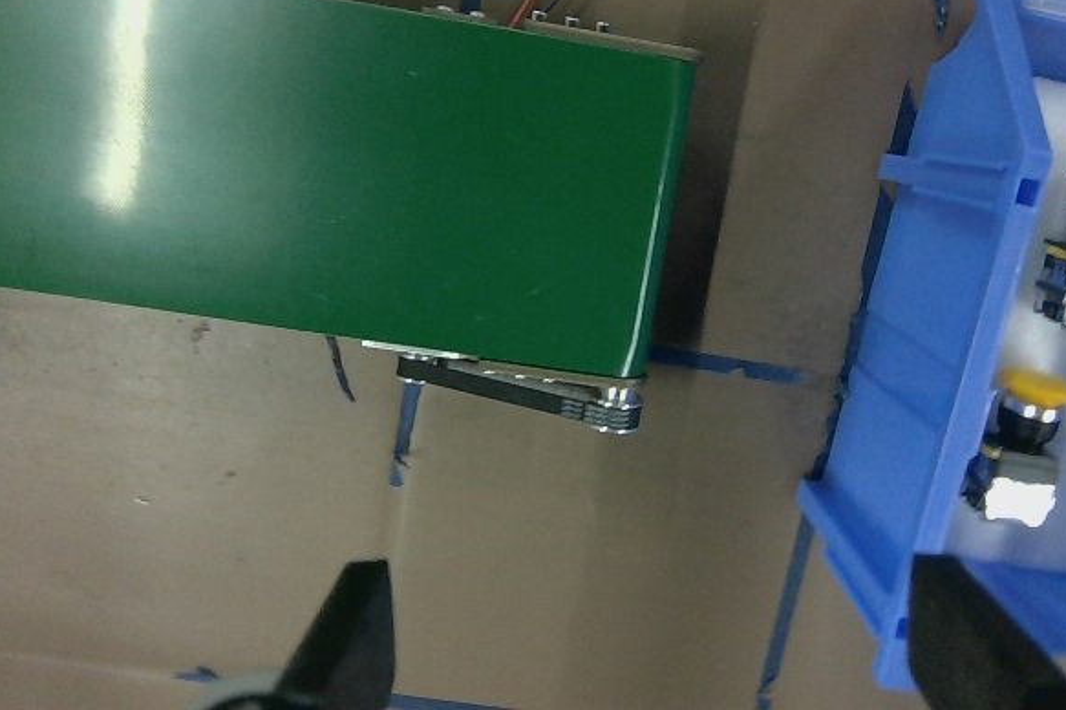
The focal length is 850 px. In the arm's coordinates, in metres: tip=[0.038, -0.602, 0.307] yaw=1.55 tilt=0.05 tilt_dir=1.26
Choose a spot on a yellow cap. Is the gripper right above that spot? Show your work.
Yellow cap: pixel (1037, 388)
Spot straight below the gripper: (586, 331)
Gap right in the picture ≈ 0.235 m
Gap up in the picture ≈ -0.043 m
Picture right, in the arm's axes = (cos(yaw), sin(yaw)) = (cos(1.55), sin(1.55)) = (0.021, 1.000)
Picture up, in the arm's axes = (-sin(yaw), cos(yaw)) = (-1.000, 0.021)
Move = gap right × picture right + gap up × picture up = 0.235 × (0.021, 1.000) + (-0.043) × (-1.000, 0.021) = (0.048, 0.234) m
Goal = tip + move = (0.038, -0.602) + (0.048, 0.234) = (0.086, -0.368) m
Length of the move = √(0.048² + 0.234²) = 0.239 m
Lined up (within 0.02 m)? 0.239 ≥ 0.02, so no
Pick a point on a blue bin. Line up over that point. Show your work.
Blue bin: pixel (1057, 32)
Spot straight below the gripper: (586, 331)
Gap right in the picture ≈ 0.221 m
Gap up in the picture ≈ 0.133 m
Picture right, in the arm's axes = (cos(yaw), sin(yaw)) = (cos(1.55), sin(1.55)) = (0.021, 1.000)
Picture up, in the arm's axes = (-sin(yaw), cos(yaw)) = (-1.000, 0.021)
Move = gap right × picture right + gap up × picture up = 0.221 × (0.021, 1.000) + 0.133 × (-1.000, 0.021) = (-0.128, 0.224) m
Goal = tip + move = (0.038, -0.602) + (-0.128, 0.224) = (-0.090, -0.378) m
Length of the move = √((-0.128)² + 0.224²) = 0.258 m
Lined up already (within 0.02 m)? 0.258 ≥ 0.02, so no
